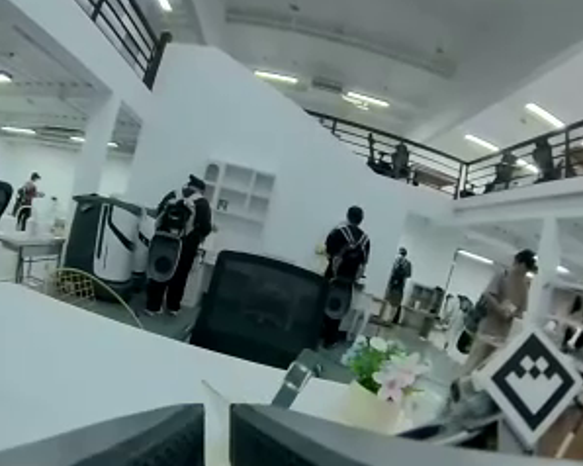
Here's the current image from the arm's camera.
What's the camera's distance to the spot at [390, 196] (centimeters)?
Roughly 432.2cm.
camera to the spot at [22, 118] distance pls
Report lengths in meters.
Roughly 3.768m.
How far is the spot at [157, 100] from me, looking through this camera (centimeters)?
Roughly 388.8cm.
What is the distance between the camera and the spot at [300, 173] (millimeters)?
Roughly 4025mm.
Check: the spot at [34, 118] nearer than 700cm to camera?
Yes.
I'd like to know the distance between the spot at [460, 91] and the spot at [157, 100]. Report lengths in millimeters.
Roughly 6785mm.
